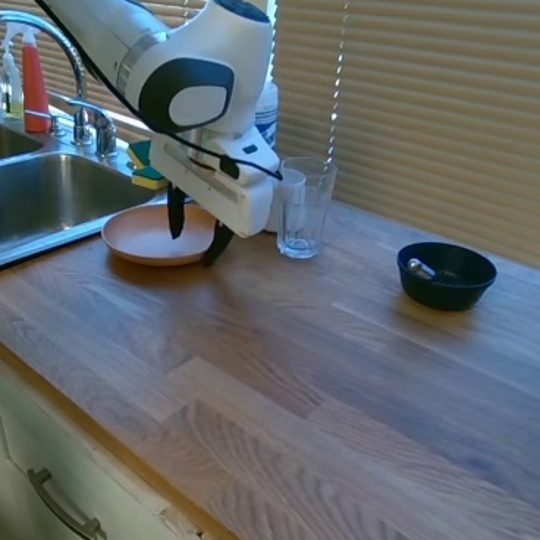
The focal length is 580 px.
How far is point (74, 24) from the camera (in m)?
0.594
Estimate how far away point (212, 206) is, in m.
0.745
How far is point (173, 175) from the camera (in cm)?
77.9
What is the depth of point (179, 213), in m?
0.833
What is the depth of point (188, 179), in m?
0.760
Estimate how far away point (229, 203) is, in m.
0.718
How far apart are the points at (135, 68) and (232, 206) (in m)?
0.211
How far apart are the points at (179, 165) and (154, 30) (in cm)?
19.9
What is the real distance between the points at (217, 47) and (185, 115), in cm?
7.4
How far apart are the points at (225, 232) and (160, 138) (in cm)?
15.3
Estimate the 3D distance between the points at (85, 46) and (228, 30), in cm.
15.6
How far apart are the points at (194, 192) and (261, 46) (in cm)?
21.3
